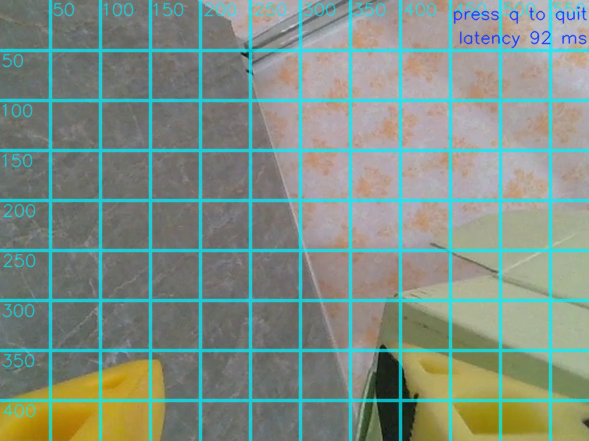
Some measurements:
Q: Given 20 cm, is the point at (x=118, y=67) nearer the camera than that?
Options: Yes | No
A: No
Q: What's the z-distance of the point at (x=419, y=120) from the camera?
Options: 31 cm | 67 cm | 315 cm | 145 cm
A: 67 cm
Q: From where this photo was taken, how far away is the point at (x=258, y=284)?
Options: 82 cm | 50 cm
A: 50 cm
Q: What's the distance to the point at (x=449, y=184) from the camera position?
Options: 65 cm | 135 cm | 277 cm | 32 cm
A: 65 cm
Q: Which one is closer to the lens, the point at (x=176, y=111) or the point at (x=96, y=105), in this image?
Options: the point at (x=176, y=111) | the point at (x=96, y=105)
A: the point at (x=96, y=105)
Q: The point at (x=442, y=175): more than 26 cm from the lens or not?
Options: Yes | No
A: Yes
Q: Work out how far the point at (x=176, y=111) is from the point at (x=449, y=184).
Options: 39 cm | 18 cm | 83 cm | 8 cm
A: 39 cm
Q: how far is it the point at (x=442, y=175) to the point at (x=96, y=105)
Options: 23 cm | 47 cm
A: 47 cm
